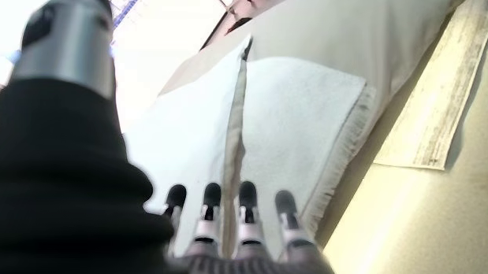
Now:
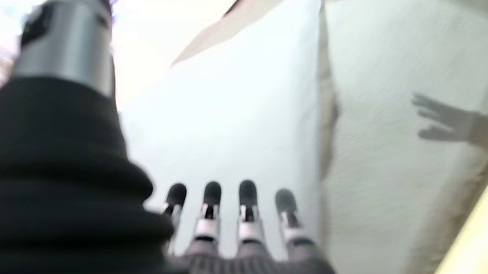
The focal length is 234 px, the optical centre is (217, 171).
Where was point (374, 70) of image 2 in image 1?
[268, 119]
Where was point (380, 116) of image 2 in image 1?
[270, 152]
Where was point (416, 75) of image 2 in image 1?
[293, 122]
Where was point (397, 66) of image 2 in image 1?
[282, 116]
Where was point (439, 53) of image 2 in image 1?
[309, 105]
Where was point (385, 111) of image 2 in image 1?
[274, 148]
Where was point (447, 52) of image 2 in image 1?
[314, 104]
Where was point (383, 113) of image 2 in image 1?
[273, 150]
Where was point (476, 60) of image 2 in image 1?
[333, 108]
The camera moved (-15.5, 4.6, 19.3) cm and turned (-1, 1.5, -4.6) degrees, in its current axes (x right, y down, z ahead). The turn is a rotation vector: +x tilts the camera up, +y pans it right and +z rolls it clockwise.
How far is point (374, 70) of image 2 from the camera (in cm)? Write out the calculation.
Same point in image 1: (268, 119)
Lens distortion: small
Without the rotation = (268, 119) rotated by (1, -1.5, 4.6) degrees = (266, 119)
Parallax in x = 266 - 374 = -108 px
Pixels from centre = 266 - 217 = 49 px
Depth = (focal length · move right - pixels from centre · move ahead) / parallax = (234 · (-15.5) - 49 · 19.3) / (-108) = (-3627 - 945.7) / (-108) = -4572.7 / (-108) = 42.3 cm
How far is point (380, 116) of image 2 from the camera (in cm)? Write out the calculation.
Same point in image 1: (270, 152)
Lens distortion: small
Without the rotation = (270, 152) rotated by (1, -1.5, 4.6) degrees = (265, 152)
Parallax in x = 265 - 380 = -115 px
Pixels from centre = 265 - 217 = 48 px
Depth = (focal length · move right - pixels from centre · move ahead) / parallax = (234 · (-15.5) - 48 · 19.3) / (-115) = (-3627 - 926.4) / (-115) = -4553.4 / (-115) = 39.6 cm
